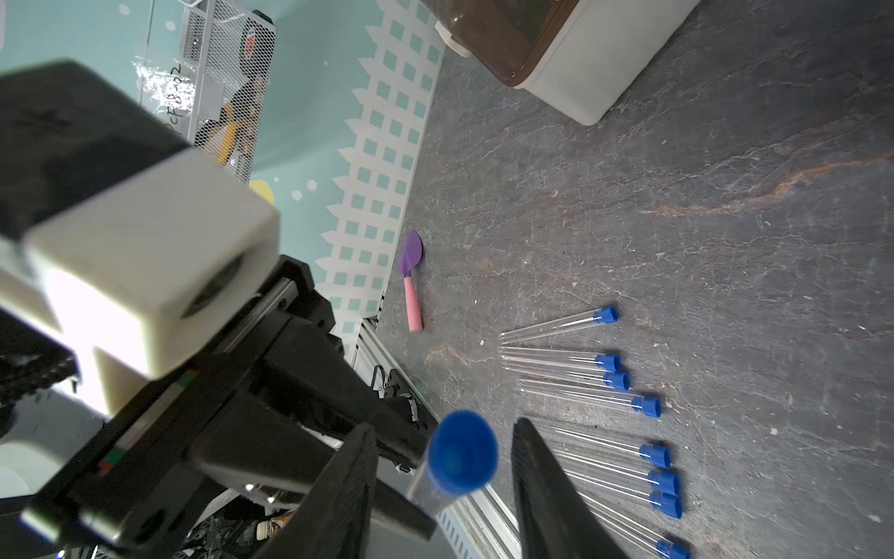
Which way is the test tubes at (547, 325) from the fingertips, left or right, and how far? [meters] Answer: About 0.129 meters right.
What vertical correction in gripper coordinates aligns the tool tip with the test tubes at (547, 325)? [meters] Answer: It's 0.139 meters down in the gripper's frame.
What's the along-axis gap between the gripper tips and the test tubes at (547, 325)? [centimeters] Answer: About 25.4 centimeters along the axis.
